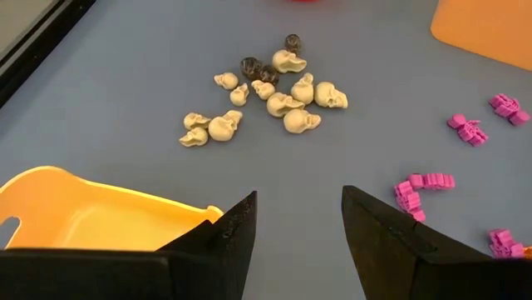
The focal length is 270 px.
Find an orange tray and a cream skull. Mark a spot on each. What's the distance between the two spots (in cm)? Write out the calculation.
Orange tray: pixel (76, 212), depth ≈ 21.1 cm
Cream skull: pixel (329, 98), depth ≈ 25.4 cm
Gap across the image ≈ 23.1 cm
Depth gap = 25.4 − 21.1 = 4.3 cm
Total distance = √(gap across the image² + depth gap²) = √(23.1² + 4.3²) = 23.5 cm
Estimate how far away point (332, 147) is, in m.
0.25
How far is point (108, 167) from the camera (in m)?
0.23
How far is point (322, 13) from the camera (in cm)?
31.8
